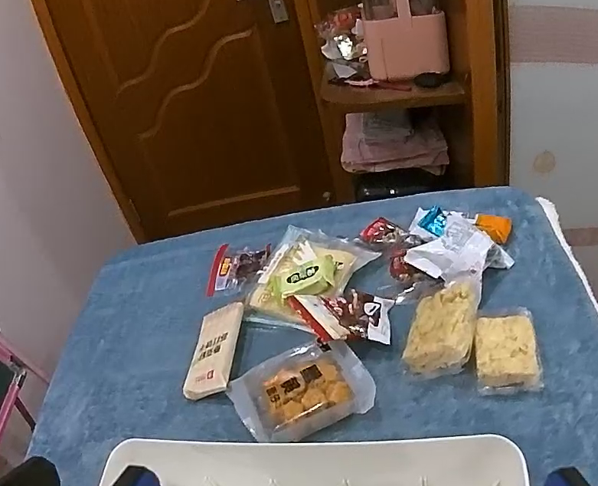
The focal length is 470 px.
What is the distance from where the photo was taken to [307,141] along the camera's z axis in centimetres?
162.2

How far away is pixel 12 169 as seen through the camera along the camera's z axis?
4.057 ft

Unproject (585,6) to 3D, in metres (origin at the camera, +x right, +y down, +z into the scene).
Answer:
(0.504, -0.475, 0.678)

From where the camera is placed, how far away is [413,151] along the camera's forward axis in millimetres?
1192

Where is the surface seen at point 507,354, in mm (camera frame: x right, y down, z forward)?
(186, 96, 382)

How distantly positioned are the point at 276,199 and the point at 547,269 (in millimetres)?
1350

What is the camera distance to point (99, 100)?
5.106 ft

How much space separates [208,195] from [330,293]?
134.9cm

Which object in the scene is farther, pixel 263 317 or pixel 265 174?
pixel 265 174

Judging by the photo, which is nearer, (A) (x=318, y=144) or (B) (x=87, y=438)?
(B) (x=87, y=438)

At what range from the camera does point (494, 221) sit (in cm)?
55.6

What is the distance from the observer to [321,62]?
1.405 meters

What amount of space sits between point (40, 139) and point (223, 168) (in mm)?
677

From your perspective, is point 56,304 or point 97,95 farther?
point 97,95

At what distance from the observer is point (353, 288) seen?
0.541 m

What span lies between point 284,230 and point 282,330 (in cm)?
19.4

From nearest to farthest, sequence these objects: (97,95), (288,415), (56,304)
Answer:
(288,415) → (56,304) → (97,95)

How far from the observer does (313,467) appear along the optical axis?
319 mm

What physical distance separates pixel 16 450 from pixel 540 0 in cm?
159.1

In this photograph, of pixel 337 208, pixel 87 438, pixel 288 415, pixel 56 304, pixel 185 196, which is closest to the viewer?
pixel 288 415

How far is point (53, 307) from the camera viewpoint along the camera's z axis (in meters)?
1.355

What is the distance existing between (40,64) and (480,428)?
5.485 ft

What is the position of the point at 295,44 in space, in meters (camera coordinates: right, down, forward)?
(-0.025, -0.638, 1.410)
